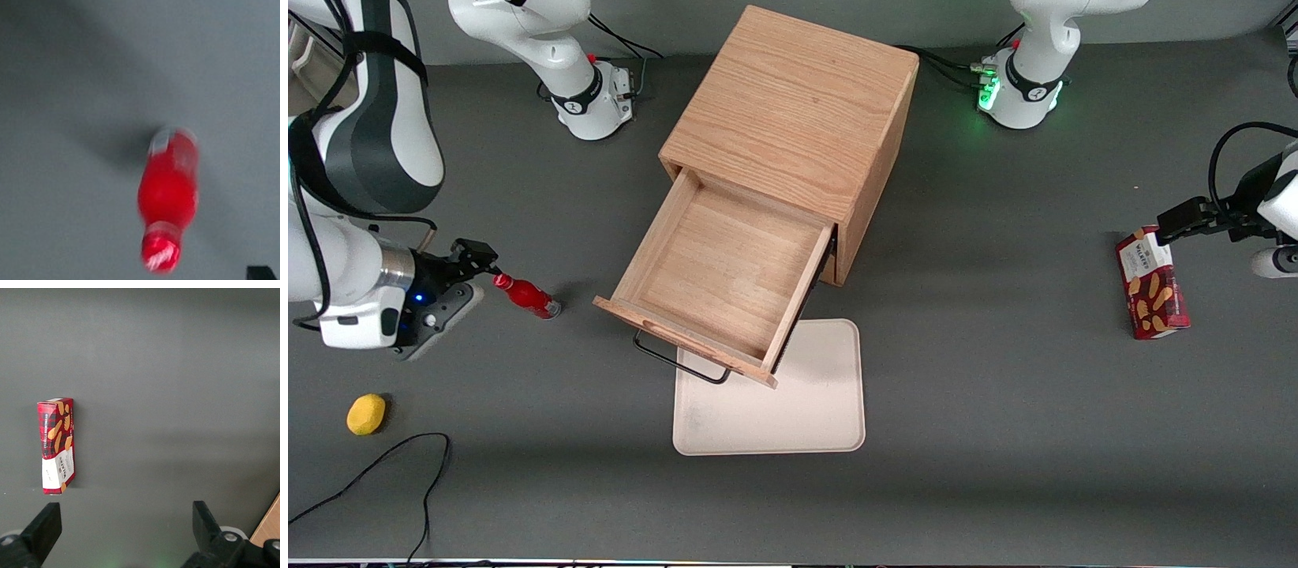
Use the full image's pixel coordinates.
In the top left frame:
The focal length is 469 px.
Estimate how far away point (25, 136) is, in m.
0.519
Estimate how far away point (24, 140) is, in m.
0.521
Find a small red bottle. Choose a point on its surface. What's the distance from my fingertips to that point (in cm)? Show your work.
Where the fingertips would meet: at (103, 274), depth ≈ 15.5 cm
Small red bottle: at (166, 199), depth ≈ 37.4 cm
Forward = object depth - fingertip depth = 37.4 - 15.5 = 21.9 cm
Right of the fingertips ≈ 3.6 cm
Down from the fingertips ≈ 1.5 cm
Distance = sqrt(forward^2 + right^2 + down^2) = sqrt(21.9^2 + 3.6^2 + 1.5^2) = 22.2 cm
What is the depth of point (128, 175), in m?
0.520
